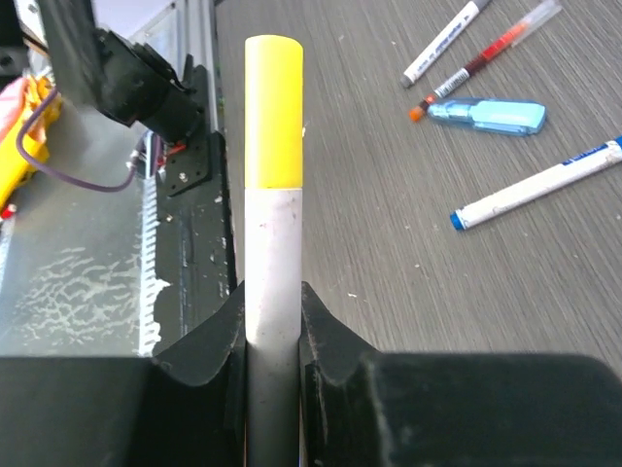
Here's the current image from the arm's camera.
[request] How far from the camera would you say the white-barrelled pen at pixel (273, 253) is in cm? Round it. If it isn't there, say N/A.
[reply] 8 cm
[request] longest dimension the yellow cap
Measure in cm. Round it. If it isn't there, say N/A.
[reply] 3 cm
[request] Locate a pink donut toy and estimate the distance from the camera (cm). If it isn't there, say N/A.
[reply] N/A
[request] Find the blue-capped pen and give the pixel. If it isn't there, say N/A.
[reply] (559, 177)
